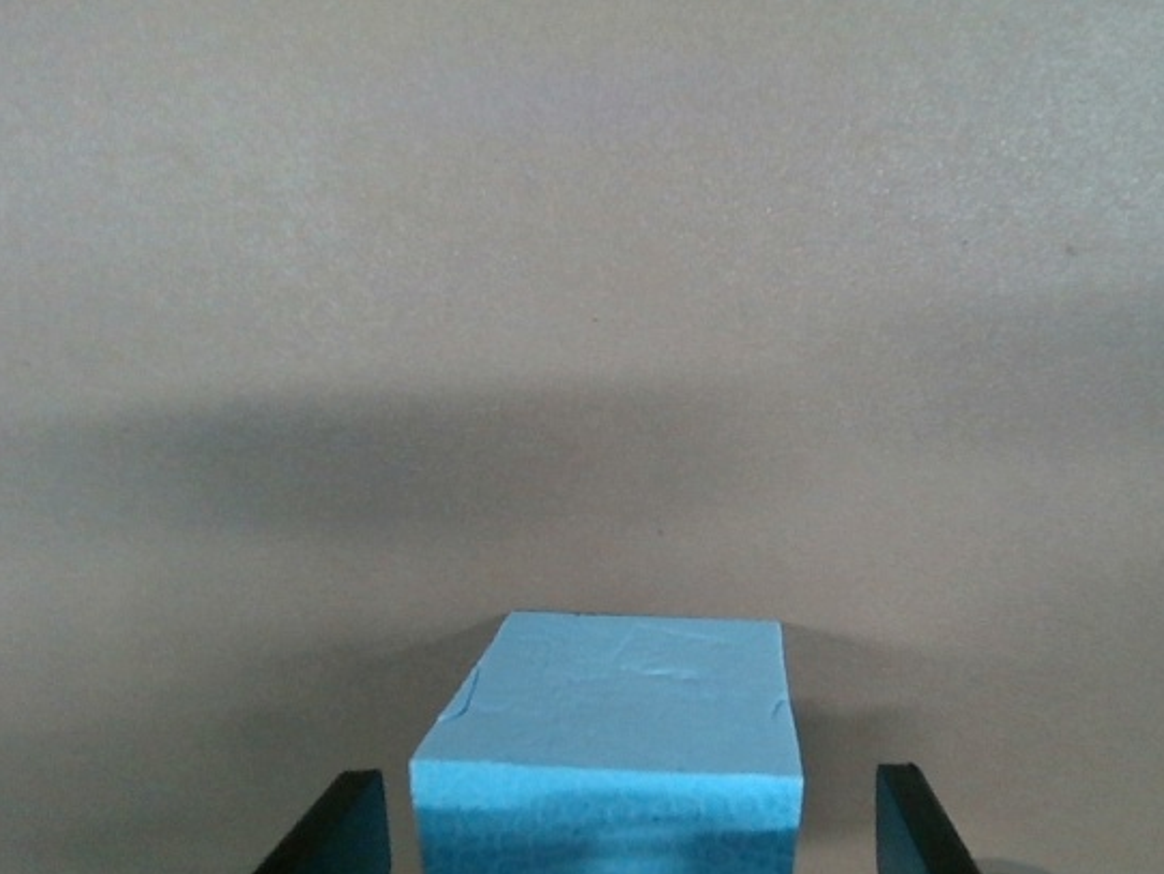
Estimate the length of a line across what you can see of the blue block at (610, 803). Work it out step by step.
Actual size ≈ 5.8 cm
Edges: (415, 803), (799, 803)
Size in pixels = 799 - 415 = 384 px
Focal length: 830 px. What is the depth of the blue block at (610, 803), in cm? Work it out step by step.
Depth = focal length × actual size / size in pixels = 830 × 5.8 / 384 = 12.5 cm
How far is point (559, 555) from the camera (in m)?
0.179
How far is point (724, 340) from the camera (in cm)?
16.8
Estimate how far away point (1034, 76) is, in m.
0.155
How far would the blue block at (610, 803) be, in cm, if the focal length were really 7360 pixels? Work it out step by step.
Depth = focal length × actual size / size in pixels = 7360 × 5.8 / 384 = 111.2 cm
